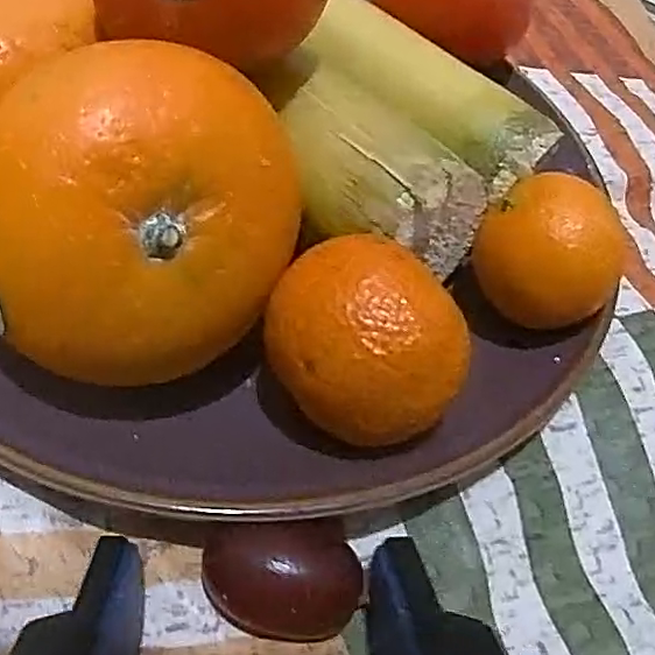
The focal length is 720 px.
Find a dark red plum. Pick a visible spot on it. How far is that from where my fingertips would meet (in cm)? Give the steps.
Where the fingertips would meet: at (259, 563), depth: about 13.1 cm
Dark red plum: at (283, 593), depth: about 11.2 cm
Ahead = object depth - fingertip depth = 11.2 - 13.1 = -1.9 cm
Right of the fingertips: about 0.4 cm
Down from the fingertips: about 0.0 cm
Distance = sqrt(ahead^2 + right^2 + down^2) = sqrt((-1.9)^2 + 0.4^2 + 0.0^2) = 1.9 cm
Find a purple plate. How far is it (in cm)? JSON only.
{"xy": [143, 442], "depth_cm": 13.0}
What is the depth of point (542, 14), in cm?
24.2
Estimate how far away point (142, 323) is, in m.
0.11
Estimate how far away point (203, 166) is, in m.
0.11
